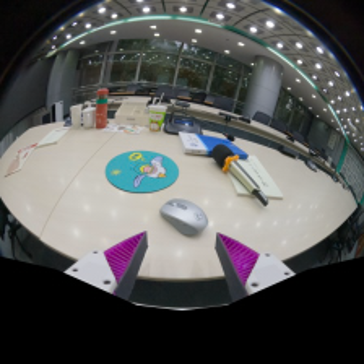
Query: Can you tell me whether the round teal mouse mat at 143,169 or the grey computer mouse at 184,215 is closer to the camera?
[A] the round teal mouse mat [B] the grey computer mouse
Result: [B] the grey computer mouse
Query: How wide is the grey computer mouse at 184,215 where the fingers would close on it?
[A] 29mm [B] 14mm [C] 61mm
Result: [C] 61mm
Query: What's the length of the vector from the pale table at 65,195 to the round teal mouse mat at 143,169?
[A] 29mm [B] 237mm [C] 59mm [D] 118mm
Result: [B] 237mm
